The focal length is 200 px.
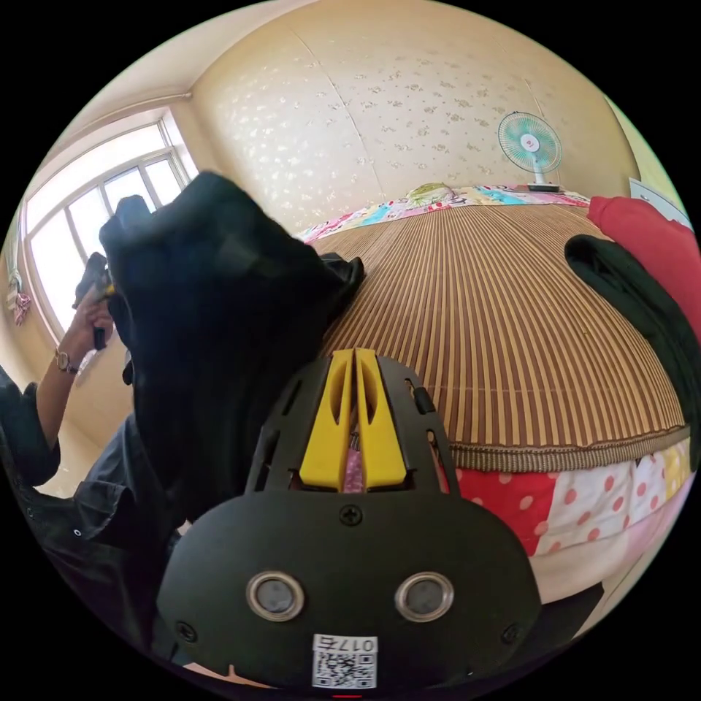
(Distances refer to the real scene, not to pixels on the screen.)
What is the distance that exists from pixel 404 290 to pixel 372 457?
256mm

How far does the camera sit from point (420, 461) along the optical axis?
2.43 inches

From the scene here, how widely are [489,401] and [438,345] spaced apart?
7.1 centimetres

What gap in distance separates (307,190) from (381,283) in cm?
193.1

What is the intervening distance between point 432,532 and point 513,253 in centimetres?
38.9

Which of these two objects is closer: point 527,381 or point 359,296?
point 527,381

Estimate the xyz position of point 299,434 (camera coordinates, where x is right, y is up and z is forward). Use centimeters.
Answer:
(-1.8, -2.8, 7.2)

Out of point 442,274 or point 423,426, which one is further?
point 442,274

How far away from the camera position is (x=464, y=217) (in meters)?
0.480

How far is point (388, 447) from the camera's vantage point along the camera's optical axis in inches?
2.66

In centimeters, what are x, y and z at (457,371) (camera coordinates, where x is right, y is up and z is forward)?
(8.5, -1.0, 14.6)

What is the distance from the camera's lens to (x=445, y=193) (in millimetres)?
881

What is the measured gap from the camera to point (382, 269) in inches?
14.04

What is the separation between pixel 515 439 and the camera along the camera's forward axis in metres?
0.093

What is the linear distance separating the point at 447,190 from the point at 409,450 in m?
1.459

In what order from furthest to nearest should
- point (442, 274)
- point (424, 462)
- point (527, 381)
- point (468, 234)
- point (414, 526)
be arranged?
point (468, 234) > point (442, 274) > point (527, 381) > point (424, 462) > point (414, 526)

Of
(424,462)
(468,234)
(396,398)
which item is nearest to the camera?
(424,462)

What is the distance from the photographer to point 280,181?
1.487 meters

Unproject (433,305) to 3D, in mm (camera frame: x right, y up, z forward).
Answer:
(98, 61, 220)

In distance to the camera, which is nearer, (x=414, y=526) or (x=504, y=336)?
(x=414, y=526)

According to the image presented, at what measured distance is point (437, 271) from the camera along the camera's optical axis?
0.918 feet

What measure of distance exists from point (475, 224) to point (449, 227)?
0.071 meters

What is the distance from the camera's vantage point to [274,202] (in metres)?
1.680
